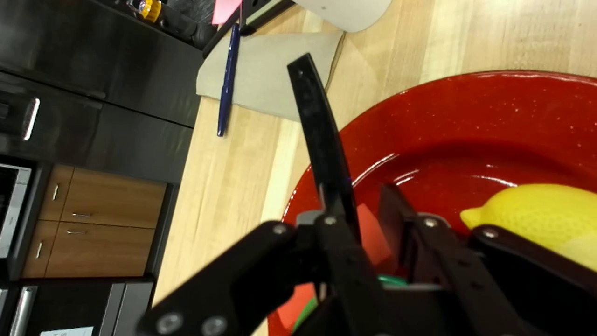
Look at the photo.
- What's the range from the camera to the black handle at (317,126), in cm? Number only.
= 16.4
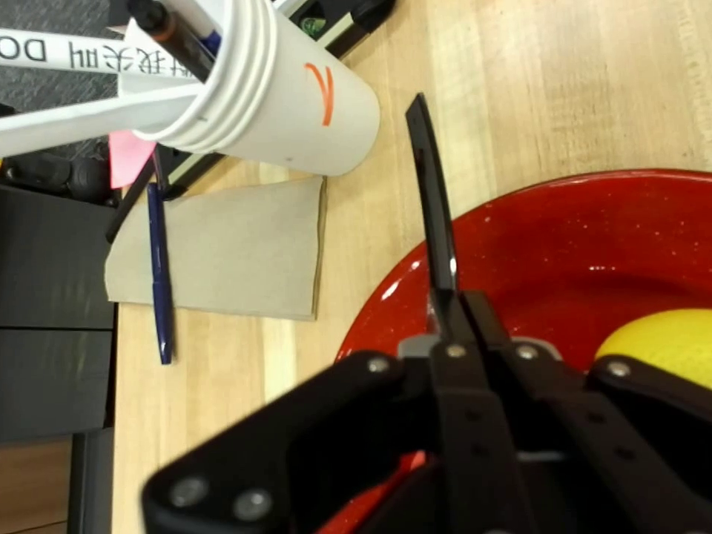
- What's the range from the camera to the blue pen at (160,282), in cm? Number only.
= 39.7
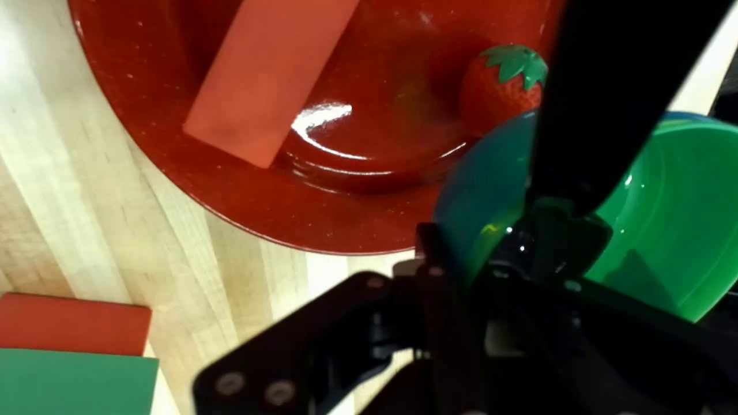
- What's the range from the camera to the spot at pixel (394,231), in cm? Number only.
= 25.1
